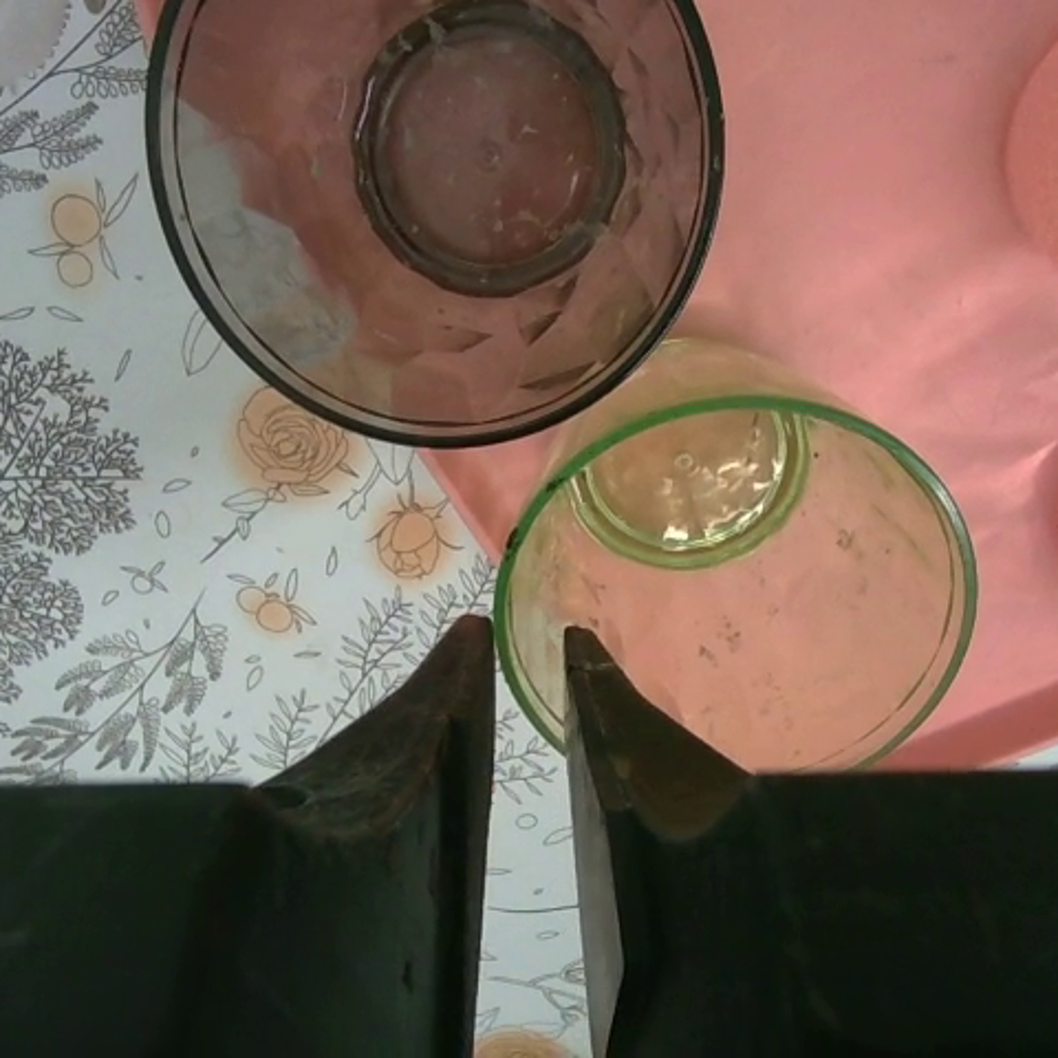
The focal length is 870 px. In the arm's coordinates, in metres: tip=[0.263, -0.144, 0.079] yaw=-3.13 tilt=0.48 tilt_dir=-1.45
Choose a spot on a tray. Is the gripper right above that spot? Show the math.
Tray: pixel (871, 263)
Going straight down, the gripper lands at: (544, 499)
Offset right in the picture ≈ 0.070 m
Offset up in the picture ≈ 0.057 m
Picture right, in the arm's axes = (cos(yaw), sin(yaw)) = (cos(-3.13), sin(-3.13)) = (-1.000, -0.012)
Picture up, in the arm's axes = (-sin(yaw), cos(yaw)) = (0.012, -1.000)
Move = offset right × picture right + offset up × picture up = 0.070 × (-1.000, -0.012) + 0.057 × (0.012, -1.000) = (-0.069, -0.058) m
Target = tip + move = (0.263, -0.144) + (-0.069, -0.058) = (0.194, -0.202) m
Distance to move = √((-0.069)² + (-0.058)²) = 0.090 m
Lined up (within 0.02 m)? 0.090 ≥ 0.02, so no
